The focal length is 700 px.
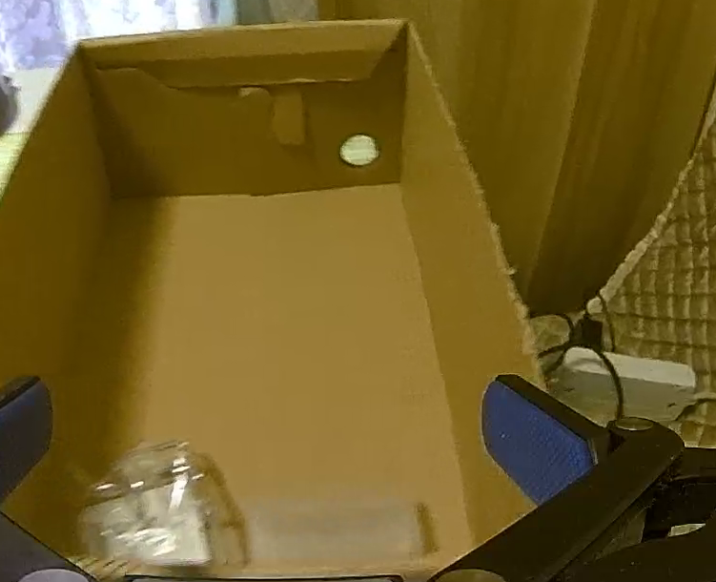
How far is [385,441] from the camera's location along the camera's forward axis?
35.8 cm

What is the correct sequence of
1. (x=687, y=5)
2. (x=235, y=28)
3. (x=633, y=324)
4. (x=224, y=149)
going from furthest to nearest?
(x=633, y=324)
(x=687, y=5)
(x=224, y=149)
(x=235, y=28)

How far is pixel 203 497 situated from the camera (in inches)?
12.17

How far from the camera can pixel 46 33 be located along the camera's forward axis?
4.567 feet

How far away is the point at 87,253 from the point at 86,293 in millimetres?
25

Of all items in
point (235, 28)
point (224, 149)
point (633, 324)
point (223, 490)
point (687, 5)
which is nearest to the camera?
point (223, 490)

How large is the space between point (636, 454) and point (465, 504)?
0.26 m

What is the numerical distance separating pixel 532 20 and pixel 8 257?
1.889 feet

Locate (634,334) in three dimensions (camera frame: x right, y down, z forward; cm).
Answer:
(34.1, 5.9, 83.4)

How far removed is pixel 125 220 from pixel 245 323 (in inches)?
4.91

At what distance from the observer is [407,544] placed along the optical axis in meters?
0.32

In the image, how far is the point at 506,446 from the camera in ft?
0.44

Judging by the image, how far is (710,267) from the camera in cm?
70.5

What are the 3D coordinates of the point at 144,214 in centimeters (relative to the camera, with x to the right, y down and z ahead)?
(-14.5, -5.1, 46.9)

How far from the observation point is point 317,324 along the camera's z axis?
41.0 centimetres

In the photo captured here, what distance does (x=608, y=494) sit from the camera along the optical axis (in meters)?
0.08

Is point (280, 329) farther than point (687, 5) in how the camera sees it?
No

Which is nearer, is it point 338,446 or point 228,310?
point 338,446

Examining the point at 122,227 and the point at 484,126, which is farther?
the point at 484,126

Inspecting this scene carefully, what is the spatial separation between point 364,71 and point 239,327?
172 millimetres

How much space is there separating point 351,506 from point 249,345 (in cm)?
11.4

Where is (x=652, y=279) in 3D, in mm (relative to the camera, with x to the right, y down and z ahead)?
(352, -7, 803)

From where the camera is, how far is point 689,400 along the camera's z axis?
71.4 centimetres
